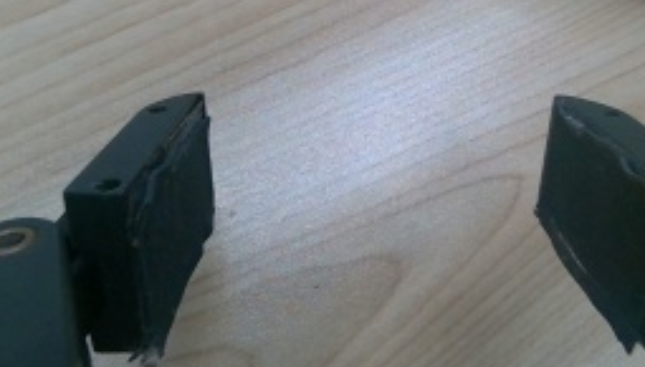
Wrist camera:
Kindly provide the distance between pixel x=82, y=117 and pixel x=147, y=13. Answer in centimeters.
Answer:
approx 3.3 centimeters
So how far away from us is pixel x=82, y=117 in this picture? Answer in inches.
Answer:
I'd say 5.1 inches.
